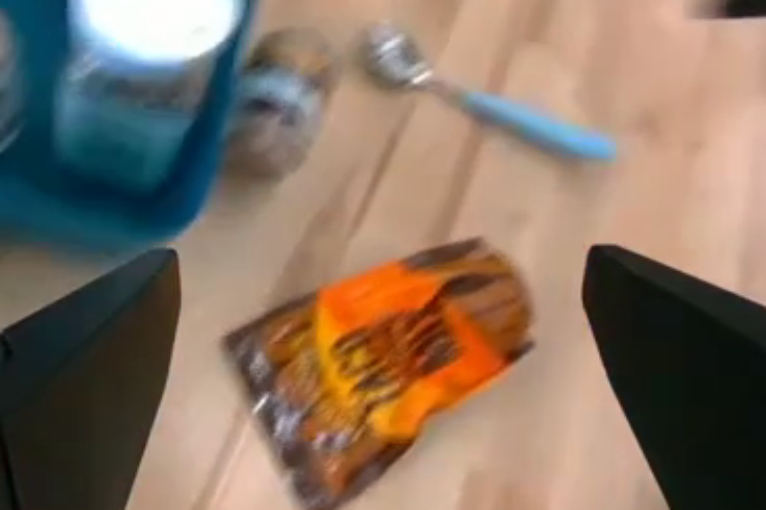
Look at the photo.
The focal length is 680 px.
Distance from the claw tips to the packet is estimated at 17.8 centimetres.
